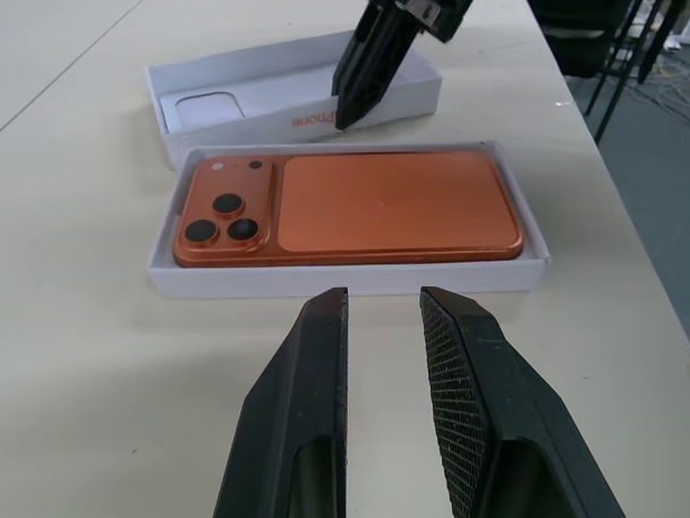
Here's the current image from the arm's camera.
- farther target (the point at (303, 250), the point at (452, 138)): the point at (452, 138)
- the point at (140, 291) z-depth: 21.0 cm
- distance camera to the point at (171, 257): 20.7 cm
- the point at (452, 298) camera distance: 8.7 cm
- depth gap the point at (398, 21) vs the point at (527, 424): 17.1 cm
